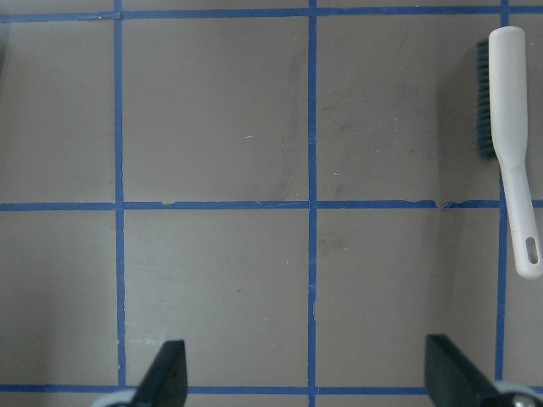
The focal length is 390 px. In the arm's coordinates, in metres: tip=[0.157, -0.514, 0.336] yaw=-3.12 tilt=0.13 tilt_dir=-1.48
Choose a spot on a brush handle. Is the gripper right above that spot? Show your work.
Brush handle: at (506, 41)
Where the gripper would land: (288, 257)
Offset right in the image ≈ 0.243 m
Offset up in the image ≈ 0.239 m
Image right, in the arm's axes = (cos(yaw), sin(yaw)) = (cos(-3.12), sin(-3.12)) = (-1.000, -0.022)
Image up, in the arm's axes = (-sin(yaw), cos(yaw)) = (0.022, -1.000)
Move = offset right × image right + offset up × image up = 0.243 × (-1.000, -0.022) + 0.239 × (0.022, -1.000) = (-0.238, -0.244) m
New position = tip + move = (0.157, -0.514) + (-0.238, -0.244) = (-0.081, -0.758) m
Length of the move = √((-0.238)² + (-0.244)²) = 0.341 m
Lined up (within 0.02 m)? 0.341 ≥ 0.02, so no
